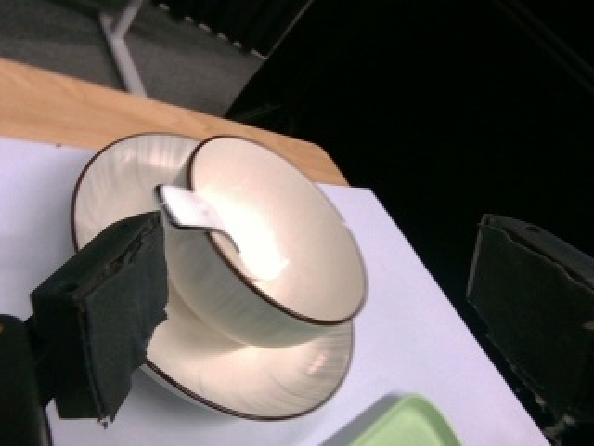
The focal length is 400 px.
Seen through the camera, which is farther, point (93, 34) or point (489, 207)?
point (93, 34)

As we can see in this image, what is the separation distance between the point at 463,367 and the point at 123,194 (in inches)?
14.10

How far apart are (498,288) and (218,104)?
72.87 inches

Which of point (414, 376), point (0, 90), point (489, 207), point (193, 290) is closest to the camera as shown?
point (193, 290)

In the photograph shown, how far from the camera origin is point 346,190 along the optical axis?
0.494 meters

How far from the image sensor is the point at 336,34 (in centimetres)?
129.2

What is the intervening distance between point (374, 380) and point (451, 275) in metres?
0.870

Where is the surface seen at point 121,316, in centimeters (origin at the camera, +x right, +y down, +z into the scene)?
(-3.2, 1.7, 7.3)

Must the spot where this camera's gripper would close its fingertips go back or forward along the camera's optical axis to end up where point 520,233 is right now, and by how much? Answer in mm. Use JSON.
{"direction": "back", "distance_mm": 27}

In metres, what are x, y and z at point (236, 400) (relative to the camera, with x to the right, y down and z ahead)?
(-0.028, 0.080, 0.181)

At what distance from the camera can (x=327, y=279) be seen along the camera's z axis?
228mm

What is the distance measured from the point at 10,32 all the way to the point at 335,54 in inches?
40.68

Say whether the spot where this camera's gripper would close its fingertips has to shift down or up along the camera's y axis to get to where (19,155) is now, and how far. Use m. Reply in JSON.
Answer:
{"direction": "up", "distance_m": 0.044}

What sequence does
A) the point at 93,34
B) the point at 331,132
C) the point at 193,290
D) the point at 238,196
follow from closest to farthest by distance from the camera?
the point at 193,290
the point at 238,196
the point at 331,132
the point at 93,34

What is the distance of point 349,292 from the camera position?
0.715 feet

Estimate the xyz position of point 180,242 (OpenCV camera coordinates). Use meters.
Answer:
(-0.049, 0.008, 0.170)

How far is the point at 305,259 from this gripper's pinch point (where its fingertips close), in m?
0.123

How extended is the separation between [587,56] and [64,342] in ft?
3.975

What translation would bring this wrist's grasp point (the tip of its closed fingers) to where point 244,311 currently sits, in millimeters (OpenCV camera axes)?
(-27, 29, 54)

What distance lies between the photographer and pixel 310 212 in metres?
0.253

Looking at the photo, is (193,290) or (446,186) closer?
(193,290)

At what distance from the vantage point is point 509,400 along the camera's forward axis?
43.1 centimetres

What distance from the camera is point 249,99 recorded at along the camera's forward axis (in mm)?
1521

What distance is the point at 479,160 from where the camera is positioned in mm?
1079

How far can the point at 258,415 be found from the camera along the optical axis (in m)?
0.174

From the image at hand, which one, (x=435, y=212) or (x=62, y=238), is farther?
(x=435, y=212)

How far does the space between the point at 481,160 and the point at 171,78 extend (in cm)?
126.5
